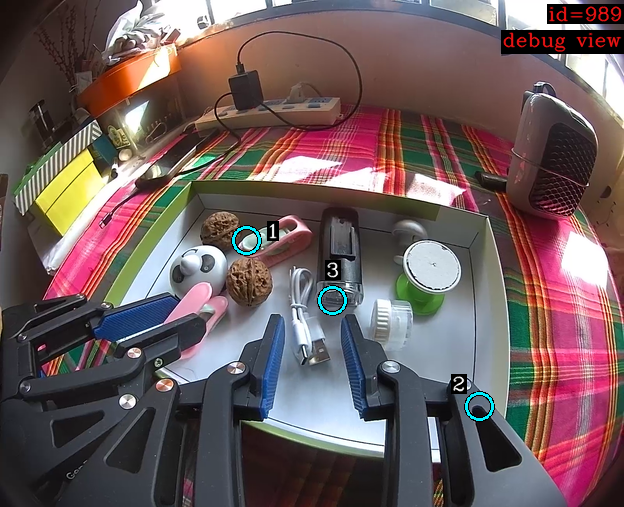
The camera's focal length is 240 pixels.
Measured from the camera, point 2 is 2 in away.
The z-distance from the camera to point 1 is 6 in.
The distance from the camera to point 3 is 5 in.
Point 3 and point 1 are 3 in apart.
